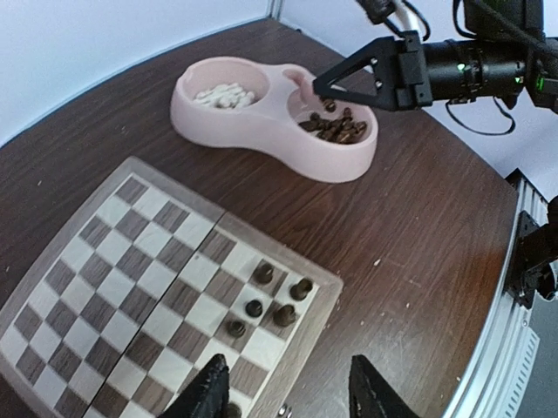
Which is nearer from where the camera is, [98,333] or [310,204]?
[98,333]

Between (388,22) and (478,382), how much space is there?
42.3 cm

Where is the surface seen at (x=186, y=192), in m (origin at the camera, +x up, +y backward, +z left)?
(0.028, -0.306, 0.110)

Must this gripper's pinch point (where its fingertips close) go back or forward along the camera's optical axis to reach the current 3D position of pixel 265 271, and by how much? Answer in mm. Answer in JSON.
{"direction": "forward", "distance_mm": 166}

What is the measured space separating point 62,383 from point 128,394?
0.069 meters

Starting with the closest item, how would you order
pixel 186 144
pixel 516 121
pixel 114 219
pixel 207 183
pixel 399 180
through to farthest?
pixel 114 219, pixel 207 183, pixel 186 144, pixel 399 180, pixel 516 121

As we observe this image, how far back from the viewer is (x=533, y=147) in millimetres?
459

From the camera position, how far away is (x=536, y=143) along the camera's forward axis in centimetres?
44.7

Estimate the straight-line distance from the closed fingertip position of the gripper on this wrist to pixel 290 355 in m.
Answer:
0.169

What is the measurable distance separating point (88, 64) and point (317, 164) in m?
0.434

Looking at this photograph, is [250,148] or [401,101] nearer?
[401,101]

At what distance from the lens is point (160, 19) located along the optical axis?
439 mm

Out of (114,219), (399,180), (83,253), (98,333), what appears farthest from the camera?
(399,180)

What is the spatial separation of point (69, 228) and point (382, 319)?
35.9 cm

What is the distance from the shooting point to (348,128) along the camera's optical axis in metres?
0.400

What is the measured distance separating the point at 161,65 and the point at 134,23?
0.339 ft

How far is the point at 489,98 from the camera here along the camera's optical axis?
459 millimetres

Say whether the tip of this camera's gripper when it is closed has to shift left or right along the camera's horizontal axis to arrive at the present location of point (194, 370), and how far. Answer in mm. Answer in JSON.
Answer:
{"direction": "left", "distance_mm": 81}

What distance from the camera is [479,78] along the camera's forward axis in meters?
0.200

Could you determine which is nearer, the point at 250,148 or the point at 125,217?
the point at 125,217

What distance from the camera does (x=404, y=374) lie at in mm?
275

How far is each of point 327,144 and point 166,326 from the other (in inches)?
10.44

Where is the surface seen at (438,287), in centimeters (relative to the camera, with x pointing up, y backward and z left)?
(-9.0, -33.5, -19.3)

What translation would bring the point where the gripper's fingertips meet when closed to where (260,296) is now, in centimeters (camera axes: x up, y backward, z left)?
(-2.1, -17.4, 2.6)

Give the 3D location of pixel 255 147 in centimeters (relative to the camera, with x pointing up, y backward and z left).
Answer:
(9.3, -38.1, 4.1)

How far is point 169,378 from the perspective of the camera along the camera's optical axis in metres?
0.214

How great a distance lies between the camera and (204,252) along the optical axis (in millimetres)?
277
